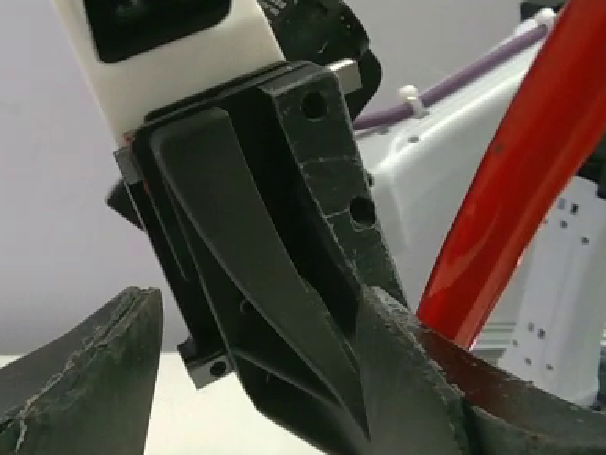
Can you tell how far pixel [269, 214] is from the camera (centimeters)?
16.6 centimeters.
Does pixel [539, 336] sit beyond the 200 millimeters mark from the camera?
Yes.
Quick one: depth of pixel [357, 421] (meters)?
0.159 meters.
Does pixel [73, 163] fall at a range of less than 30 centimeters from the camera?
No.
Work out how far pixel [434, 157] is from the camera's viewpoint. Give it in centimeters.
32.2 centimeters.
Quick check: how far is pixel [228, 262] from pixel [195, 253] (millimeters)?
19 millimeters.
